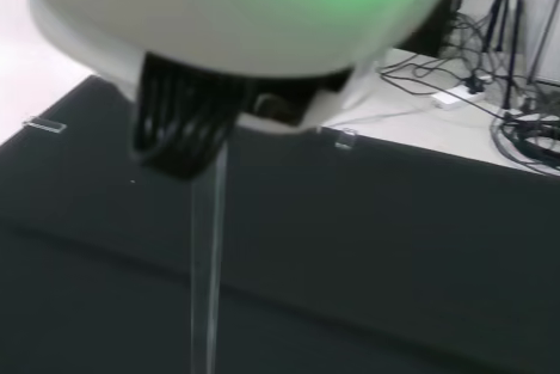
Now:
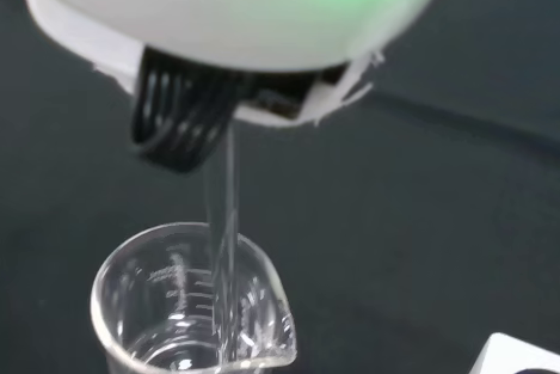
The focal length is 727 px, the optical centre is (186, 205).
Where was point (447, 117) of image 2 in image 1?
[351, 328]
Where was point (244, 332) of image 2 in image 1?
out of view
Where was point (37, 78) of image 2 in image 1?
[29, 294]
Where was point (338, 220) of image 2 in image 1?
out of view
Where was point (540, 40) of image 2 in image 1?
[415, 265]
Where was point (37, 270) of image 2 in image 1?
out of view
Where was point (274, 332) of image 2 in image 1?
out of view
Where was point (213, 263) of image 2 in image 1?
out of view
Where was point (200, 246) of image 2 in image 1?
out of view
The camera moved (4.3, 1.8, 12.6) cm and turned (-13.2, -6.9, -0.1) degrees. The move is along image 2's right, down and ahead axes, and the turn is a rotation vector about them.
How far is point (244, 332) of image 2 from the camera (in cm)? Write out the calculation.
Same point in image 1: out of view, so can't triangulate
Depth by eye ~ 30.7 cm
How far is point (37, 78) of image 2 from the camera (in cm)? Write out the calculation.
Same point in image 1: (29, 294)
Lens distortion: small
Corrected for the turn = (29, 294) rotated by (13.2, 6.9, 0.1) degrees = (119, 125)
Parallax in x = 119 - 37 = 82 px
Pixels from centre = 119 - 186 = -67 px
Depth = (focal length * move right - pixels from centre * move ahead) / parallax = (727 * 4.3 - (-67) * 12.6) / 82 = (3126.1 - (-844.2)) / 82 = 3970.3 / 82 = 48.4 cm
